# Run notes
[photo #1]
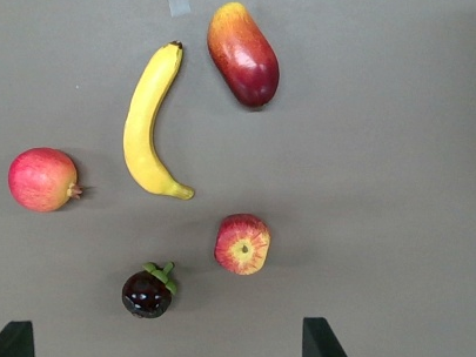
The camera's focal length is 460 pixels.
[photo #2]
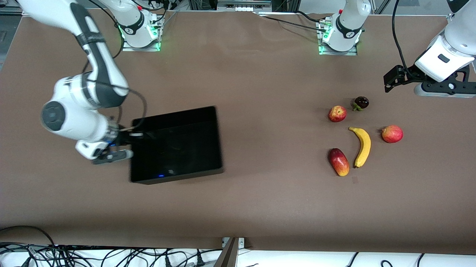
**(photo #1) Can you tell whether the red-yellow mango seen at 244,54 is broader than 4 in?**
No.

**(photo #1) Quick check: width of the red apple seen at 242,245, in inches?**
2.5 in.

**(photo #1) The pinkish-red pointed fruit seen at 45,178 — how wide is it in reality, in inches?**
3.1 in.

